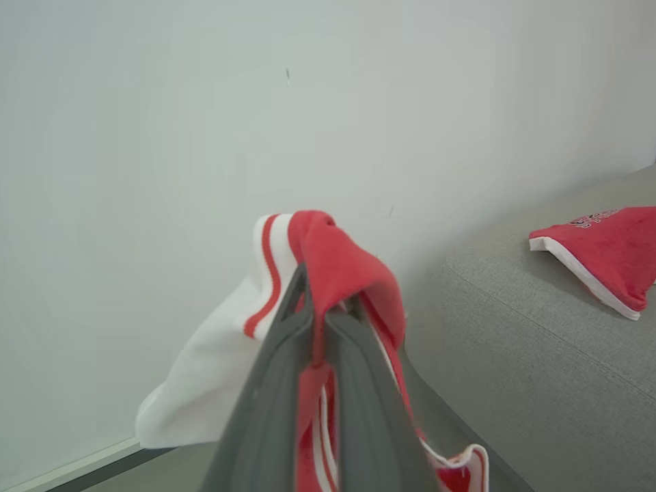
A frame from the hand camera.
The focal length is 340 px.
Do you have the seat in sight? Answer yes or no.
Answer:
yes
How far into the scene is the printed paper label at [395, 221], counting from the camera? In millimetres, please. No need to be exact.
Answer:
There isn't a printed paper label in this view.
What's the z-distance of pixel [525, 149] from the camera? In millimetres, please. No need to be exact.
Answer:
approx. 769 mm
